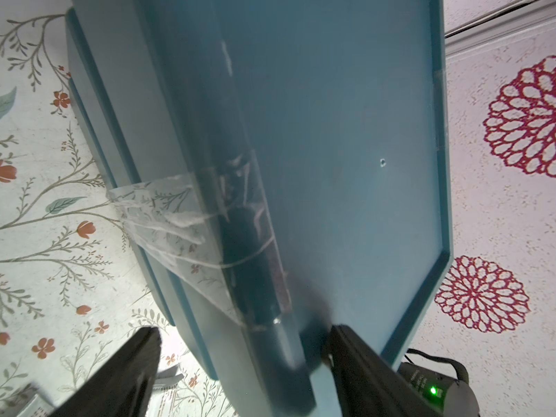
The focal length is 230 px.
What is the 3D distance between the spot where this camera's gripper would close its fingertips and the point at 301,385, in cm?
2.4

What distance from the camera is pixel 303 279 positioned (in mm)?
93

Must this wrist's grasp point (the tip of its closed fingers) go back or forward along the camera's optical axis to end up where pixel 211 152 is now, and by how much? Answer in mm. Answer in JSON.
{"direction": "back", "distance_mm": 37}

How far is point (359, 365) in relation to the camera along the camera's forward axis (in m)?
0.081

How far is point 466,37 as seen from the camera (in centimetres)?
52.5

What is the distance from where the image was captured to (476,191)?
58.2 cm

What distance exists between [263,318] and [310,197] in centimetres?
4.3

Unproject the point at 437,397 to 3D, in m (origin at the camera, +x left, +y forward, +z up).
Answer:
(-0.195, 0.319, -0.220)

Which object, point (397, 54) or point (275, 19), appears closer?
point (275, 19)

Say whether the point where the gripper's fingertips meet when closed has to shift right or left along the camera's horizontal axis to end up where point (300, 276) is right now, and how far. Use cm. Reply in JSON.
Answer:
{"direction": "right", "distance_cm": 2.0}

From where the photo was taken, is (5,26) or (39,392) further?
(39,392)

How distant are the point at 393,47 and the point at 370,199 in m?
0.078

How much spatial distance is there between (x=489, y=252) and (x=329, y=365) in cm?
65.5

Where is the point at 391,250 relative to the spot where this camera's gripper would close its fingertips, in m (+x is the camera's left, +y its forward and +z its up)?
(-0.076, 0.049, 0.027)

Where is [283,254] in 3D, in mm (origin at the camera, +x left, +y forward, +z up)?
(-1, 84, -15)

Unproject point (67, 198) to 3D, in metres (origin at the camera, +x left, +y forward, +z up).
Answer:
(0.194, 0.193, 0.009)

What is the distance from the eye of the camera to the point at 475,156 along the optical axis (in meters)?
0.573

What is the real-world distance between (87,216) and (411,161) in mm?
271

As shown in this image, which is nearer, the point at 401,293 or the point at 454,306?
the point at 401,293

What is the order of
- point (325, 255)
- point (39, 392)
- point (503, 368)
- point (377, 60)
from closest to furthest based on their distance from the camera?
point (325, 255) → point (377, 60) → point (39, 392) → point (503, 368)

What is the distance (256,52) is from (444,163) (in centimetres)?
17.1

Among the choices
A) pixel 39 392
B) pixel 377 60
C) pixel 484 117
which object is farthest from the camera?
pixel 484 117

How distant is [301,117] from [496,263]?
2.284 ft

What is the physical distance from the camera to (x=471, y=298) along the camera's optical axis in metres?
0.624

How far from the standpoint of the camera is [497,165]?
55.0cm

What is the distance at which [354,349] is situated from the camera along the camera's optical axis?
8.5 centimetres

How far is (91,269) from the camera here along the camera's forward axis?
0.208 metres
